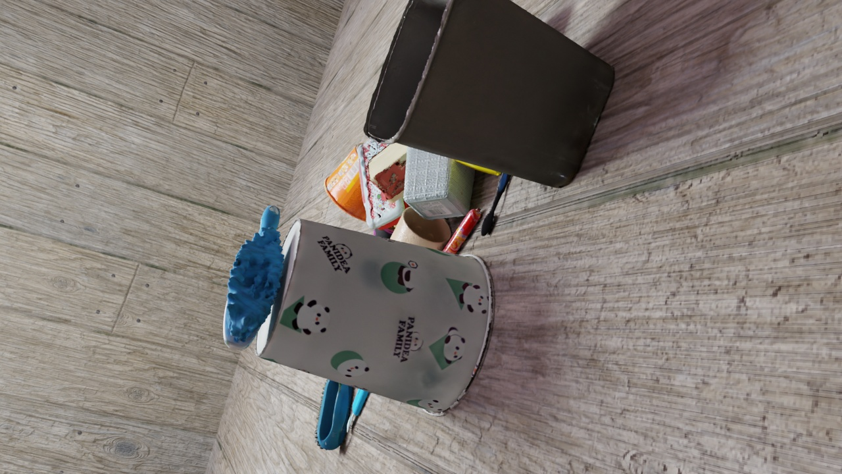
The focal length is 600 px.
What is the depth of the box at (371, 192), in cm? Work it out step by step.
Edges: (373, 139), (387, 229)
True span across the line of sight ≈ 17.0 cm
Span in pixels = √((387 - 373)² + (229 - 139)²) = 91 px
Depth = focal length × true span / span in pixels = 600 × 17.0 / 91 = 112.1 cm
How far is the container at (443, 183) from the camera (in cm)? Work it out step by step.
Edges: (431, 153), (431, 219)
True span across the line of sight ≈ 10.1 cm
Span in pixels = 219 - 153 = 66 px
Depth = focal length × true span / span in pixels = 600 × 10.1 / 66 = 91.8 cm
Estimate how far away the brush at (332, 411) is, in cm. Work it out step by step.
Edges: (339, 383), (327, 449)
True span across the line of sight ≈ 12.6 cm
Span in pixels = √((339 - 327)² + (449 - 383)²) = 67 px
Depth = focal length × true span / span in pixels = 600 × 12.6 / 67 = 112.8 cm
